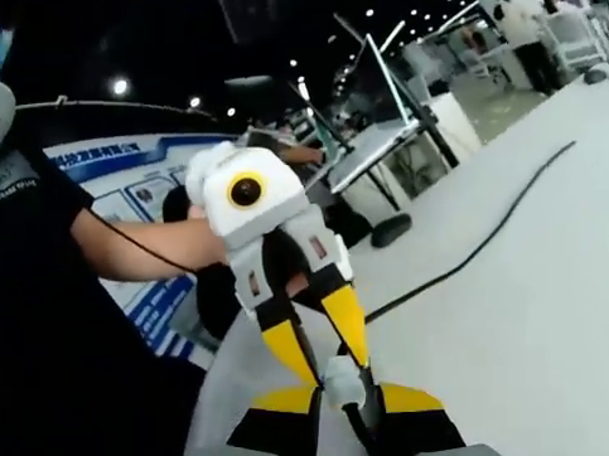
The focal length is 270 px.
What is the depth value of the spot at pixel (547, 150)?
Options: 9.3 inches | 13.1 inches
13.1 inches
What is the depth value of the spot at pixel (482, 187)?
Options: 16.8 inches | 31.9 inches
16.8 inches
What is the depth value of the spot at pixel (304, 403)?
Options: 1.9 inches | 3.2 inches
3.2 inches
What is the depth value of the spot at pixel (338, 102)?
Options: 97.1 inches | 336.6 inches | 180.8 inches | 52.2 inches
180.8 inches
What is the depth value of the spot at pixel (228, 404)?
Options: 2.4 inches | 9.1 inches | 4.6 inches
9.1 inches
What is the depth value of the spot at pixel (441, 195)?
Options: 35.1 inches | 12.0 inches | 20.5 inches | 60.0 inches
20.5 inches
